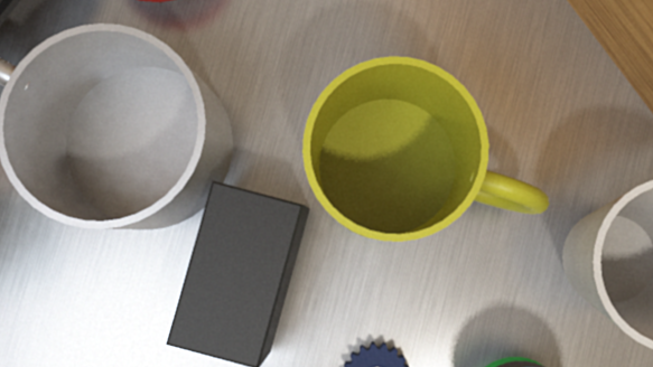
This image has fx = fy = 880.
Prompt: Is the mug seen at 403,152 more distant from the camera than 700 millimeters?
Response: No.

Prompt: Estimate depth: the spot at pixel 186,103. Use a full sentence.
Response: The spot at pixel 186,103 is at a depth of 457 millimeters.

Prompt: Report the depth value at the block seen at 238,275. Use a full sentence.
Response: In this image, the depth of the block seen at 238,275 is roughly 394 millimeters.

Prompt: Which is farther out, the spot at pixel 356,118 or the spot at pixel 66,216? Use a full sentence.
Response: Between the spot at pixel 356,118 and the spot at pixel 66,216, the object deeper in the scene is the spot at pixel 356,118.

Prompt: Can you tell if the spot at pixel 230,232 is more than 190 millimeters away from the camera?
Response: Yes.

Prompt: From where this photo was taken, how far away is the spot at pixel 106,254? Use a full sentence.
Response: Along the camera's viewing axis, the spot at pixel 106,254 is 457 millimeters out.

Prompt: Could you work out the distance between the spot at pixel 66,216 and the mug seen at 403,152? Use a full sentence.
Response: Going straight from the spot at pixel 66,216 to the mug seen at 403,152 covers 169 millimeters.

